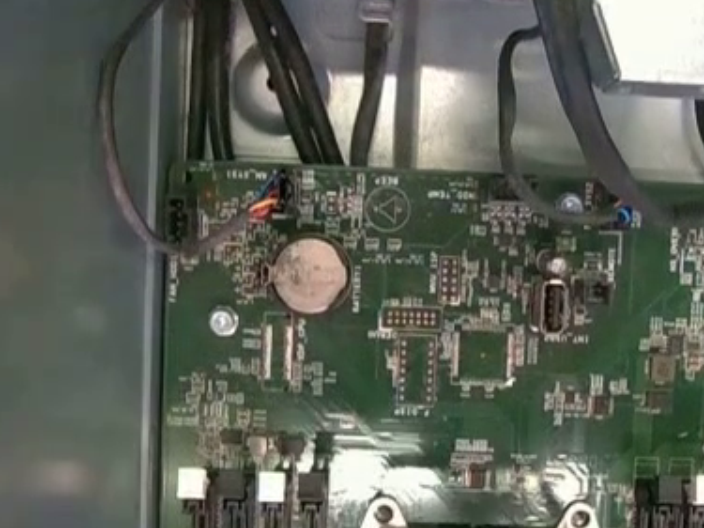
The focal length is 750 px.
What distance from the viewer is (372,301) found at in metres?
0.211

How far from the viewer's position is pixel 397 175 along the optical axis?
21.0 centimetres

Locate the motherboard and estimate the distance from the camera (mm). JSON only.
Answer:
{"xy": [453, 354], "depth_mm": 211}

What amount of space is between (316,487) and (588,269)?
97mm

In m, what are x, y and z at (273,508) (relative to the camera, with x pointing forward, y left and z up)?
(0.211, 0.022, -0.068)

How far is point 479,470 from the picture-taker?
0.211 metres

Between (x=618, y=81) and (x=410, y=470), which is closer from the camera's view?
(x=618, y=81)

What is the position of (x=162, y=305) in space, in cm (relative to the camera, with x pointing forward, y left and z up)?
(21.6, 5.3, -1.2)

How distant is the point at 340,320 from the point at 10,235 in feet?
0.316

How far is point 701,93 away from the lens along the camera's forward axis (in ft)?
0.423

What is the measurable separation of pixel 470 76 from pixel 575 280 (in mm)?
69

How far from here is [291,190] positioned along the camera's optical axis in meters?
0.198

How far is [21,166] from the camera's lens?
140 mm

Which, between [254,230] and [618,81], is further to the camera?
[254,230]

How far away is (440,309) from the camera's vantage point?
210mm

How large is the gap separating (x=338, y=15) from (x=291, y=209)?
62 millimetres

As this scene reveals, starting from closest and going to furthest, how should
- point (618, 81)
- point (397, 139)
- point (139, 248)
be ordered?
point (618, 81) < point (139, 248) < point (397, 139)

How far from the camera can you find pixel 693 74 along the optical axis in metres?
0.123
